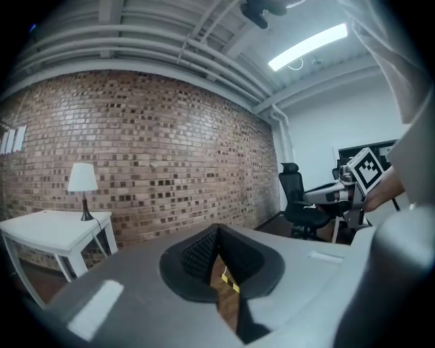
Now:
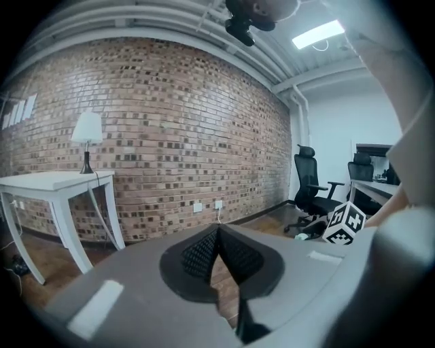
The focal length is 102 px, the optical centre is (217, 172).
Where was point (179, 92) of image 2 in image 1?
[164, 129]
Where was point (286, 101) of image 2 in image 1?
[267, 119]
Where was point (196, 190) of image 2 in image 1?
[189, 221]
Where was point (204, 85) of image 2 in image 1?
[188, 119]
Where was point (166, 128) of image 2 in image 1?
[156, 167]
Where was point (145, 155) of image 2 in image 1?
[138, 195]
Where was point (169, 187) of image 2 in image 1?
[164, 222]
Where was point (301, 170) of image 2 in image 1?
[287, 185]
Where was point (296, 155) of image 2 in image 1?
[280, 174]
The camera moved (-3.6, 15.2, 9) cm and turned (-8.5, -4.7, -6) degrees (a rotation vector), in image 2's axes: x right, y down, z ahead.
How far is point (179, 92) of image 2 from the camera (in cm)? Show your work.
In image 1: (164, 129)
Lens distortion: too large to triangulate
Estimated depth ≈ 82.6 cm
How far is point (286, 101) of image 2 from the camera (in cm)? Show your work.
In image 1: (267, 119)
Lens distortion: too large to triangulate
Estimated depth ≈ 195.8 cm
